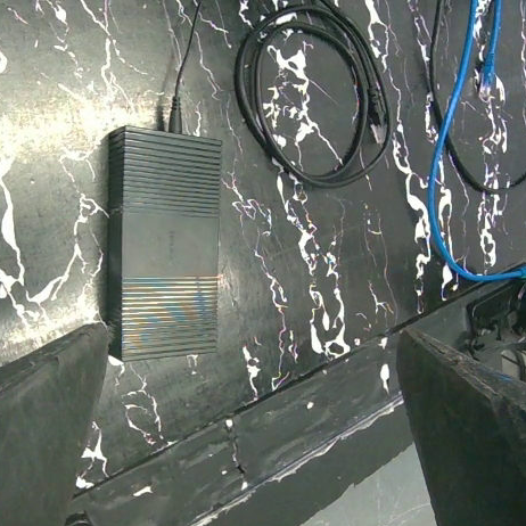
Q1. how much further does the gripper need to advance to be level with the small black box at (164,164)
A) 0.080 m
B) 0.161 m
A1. B

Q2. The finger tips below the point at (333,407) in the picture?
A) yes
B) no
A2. B

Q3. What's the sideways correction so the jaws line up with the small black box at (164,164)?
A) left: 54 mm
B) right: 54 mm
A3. A

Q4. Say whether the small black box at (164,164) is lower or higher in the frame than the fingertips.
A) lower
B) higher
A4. B

